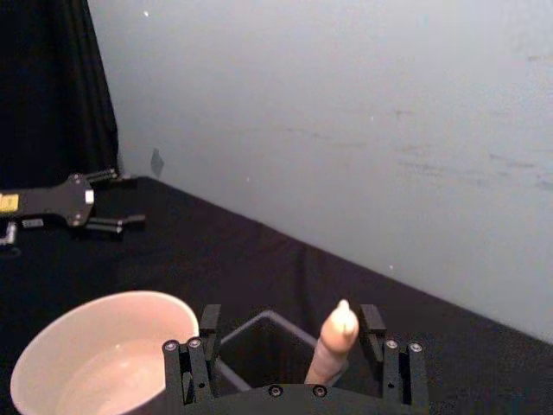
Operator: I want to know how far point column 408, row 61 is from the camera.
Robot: 0.376 meters.
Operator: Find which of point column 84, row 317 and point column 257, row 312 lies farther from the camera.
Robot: Point column 257, row 312.
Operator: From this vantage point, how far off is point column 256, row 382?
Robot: 0.226 meters.
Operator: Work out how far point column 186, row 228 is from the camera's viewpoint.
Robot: 0.613 meters.
